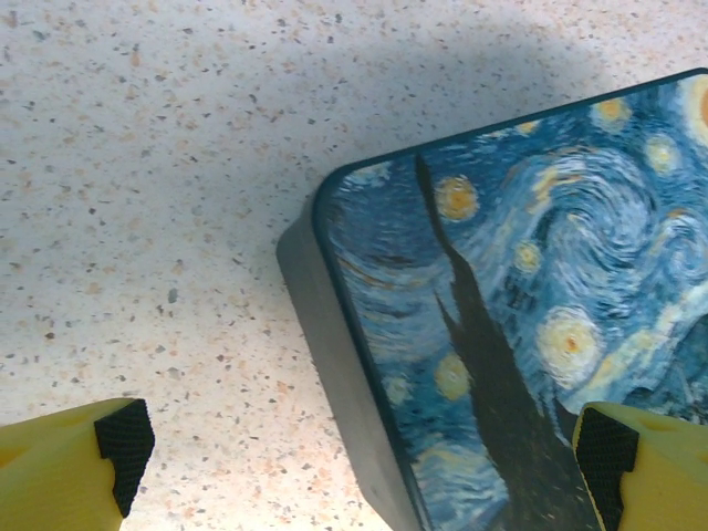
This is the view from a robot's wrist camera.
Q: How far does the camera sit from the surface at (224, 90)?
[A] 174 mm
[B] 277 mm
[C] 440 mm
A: A
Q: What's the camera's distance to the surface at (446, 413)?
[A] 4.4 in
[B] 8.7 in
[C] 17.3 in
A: A
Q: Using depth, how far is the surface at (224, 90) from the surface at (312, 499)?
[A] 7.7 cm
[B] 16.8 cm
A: B
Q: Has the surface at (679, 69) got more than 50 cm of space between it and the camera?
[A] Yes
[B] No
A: B
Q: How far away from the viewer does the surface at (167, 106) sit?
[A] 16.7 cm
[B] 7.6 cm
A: A
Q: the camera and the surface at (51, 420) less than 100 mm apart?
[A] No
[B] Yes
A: B
